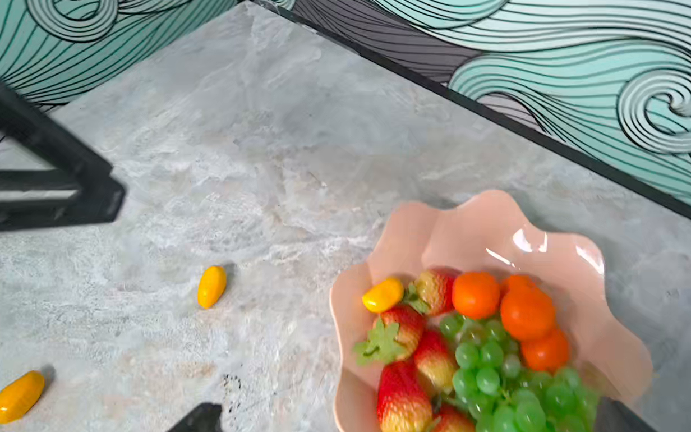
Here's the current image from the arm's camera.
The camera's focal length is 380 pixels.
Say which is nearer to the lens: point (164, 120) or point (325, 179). point (325, 179)
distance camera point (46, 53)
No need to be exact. 61 cm
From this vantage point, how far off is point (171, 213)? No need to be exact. 48 cm
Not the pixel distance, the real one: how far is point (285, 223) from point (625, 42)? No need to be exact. 42 cm
